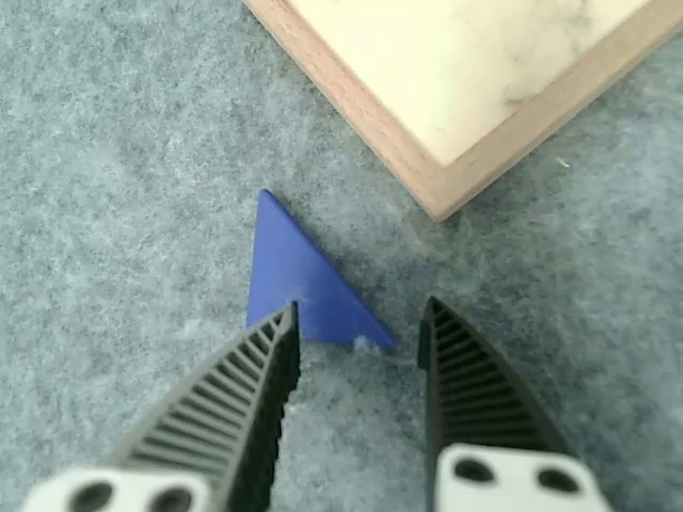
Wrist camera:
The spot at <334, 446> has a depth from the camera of 141 mm.
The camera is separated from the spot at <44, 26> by 189 mm.
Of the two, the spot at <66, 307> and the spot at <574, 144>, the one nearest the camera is the spot at <574, 144>.
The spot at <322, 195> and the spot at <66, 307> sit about 102 mm from each other.
